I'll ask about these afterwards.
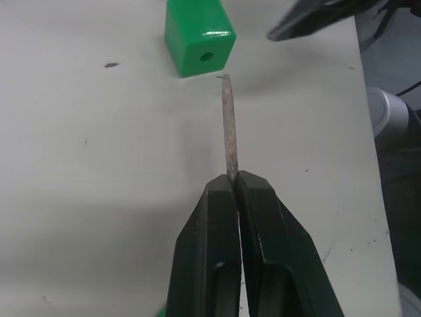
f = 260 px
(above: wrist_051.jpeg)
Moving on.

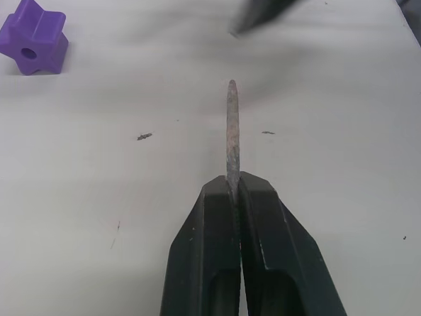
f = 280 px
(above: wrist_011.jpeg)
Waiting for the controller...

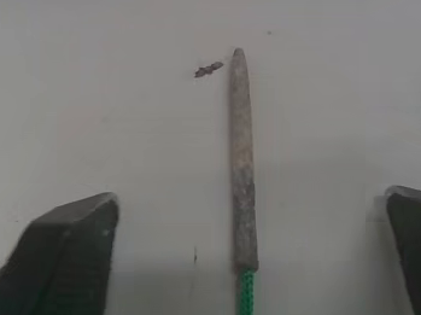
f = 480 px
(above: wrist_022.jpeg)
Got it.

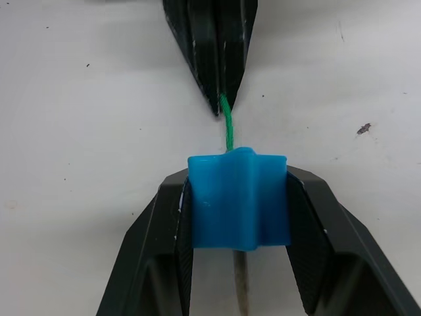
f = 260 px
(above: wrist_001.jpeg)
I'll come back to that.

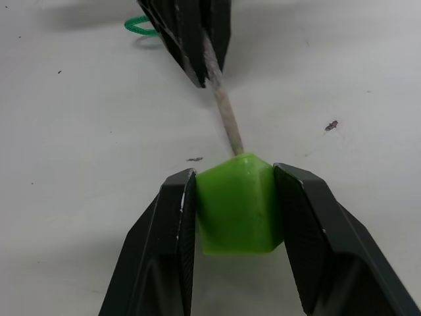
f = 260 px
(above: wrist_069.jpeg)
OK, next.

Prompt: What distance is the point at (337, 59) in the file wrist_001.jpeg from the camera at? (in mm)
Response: The camera is 119 mm from the point at (337, 59) in the file wrist_001.jpeg.

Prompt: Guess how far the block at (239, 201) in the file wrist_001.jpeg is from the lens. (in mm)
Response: 76 mm, roughly.

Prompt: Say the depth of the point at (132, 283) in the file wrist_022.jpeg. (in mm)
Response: About 95 mm from the camera.

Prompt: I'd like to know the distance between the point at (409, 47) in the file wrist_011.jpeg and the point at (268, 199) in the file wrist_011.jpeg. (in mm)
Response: approx 171 mm

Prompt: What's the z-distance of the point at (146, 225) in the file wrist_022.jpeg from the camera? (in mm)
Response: It's 100 mm away.

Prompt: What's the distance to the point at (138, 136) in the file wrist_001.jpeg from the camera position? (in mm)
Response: 107 mm or so.

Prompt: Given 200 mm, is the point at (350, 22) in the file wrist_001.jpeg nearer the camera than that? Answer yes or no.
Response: Yes.

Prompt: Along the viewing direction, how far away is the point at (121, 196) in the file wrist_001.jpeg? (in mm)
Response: 101 mm from the camera.

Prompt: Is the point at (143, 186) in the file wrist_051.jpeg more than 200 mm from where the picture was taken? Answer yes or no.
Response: No.

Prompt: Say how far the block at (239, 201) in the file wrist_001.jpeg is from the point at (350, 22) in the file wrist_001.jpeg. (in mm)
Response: That's roughly 111 mm.

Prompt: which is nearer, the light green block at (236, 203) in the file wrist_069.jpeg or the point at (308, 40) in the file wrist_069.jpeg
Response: Closer: the light green block at (236, 203) in the file wrist_069.jpeg

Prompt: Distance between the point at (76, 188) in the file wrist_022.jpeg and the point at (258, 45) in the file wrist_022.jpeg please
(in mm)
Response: My estimate is 56 mm.

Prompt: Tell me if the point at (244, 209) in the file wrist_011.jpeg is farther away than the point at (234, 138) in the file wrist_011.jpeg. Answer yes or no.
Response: No.

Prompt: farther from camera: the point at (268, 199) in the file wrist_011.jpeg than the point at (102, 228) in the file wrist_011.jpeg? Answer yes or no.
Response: No.

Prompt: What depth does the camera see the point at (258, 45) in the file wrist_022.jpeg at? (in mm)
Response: About 119 mm from the camera.

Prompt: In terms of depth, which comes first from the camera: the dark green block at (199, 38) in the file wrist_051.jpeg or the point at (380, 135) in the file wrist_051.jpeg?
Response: The nearer one is the dark green block at (199, 38) in the file wrist_051.jpeg.

